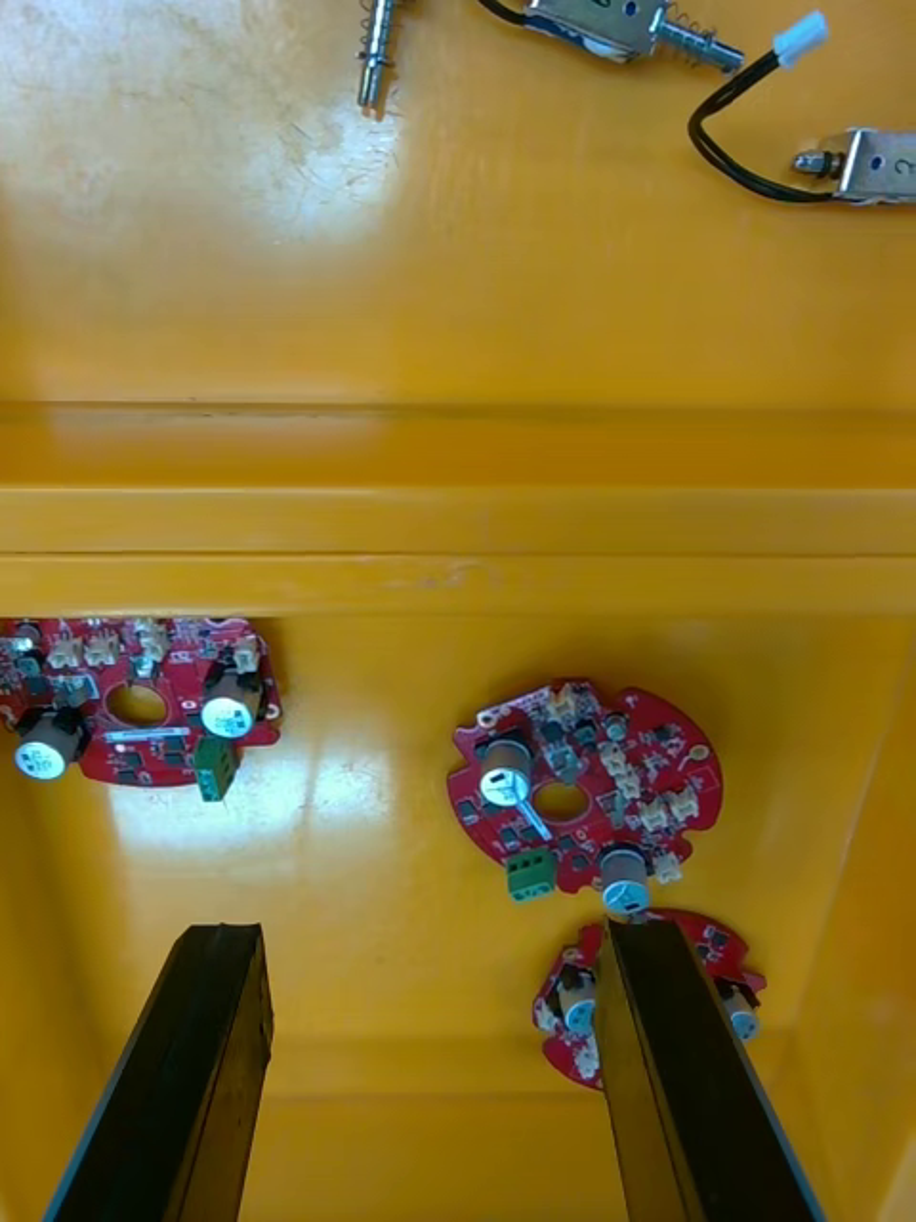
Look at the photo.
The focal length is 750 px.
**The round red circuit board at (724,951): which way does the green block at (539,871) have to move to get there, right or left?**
right

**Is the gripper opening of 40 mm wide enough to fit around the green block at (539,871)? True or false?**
True.

